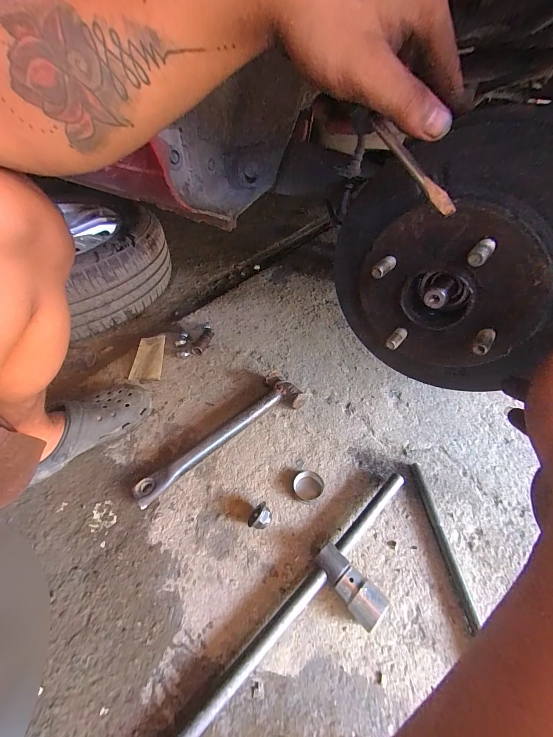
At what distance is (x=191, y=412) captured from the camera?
1.969ft

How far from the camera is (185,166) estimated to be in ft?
1.448

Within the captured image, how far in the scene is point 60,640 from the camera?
14.16 inches

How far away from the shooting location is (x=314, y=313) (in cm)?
82.7

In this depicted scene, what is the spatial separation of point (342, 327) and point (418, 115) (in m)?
0.622

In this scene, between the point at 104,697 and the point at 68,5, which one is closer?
the point at 68,5

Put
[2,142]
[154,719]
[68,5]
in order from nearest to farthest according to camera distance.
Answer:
1. [68,5]
2. [2,142]
3. [154,719]

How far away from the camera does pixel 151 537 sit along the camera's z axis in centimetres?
43.7

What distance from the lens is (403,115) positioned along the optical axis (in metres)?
0.169

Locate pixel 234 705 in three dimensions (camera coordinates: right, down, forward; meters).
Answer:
(-0.046, 0.372, 0.324)

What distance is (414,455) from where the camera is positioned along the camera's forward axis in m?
0.526

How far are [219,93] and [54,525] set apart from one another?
0.688m

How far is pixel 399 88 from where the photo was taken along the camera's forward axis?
160 millimetres

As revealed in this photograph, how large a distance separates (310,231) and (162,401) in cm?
90.5

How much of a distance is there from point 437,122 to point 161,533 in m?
0.545

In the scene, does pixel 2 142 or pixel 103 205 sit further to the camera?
pixel 103 205

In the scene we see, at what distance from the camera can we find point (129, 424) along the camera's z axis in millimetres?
550

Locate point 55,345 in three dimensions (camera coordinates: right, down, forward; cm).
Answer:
(-23.1, -2.4, 30.6)

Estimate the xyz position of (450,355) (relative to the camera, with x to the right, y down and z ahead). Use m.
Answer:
(0.161, -0.012, 0.272)

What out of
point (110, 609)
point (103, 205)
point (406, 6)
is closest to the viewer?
point (406, 6)

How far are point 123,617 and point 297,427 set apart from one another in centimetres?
36.7

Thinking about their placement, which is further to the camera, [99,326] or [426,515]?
[99,326]

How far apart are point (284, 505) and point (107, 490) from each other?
295 mm
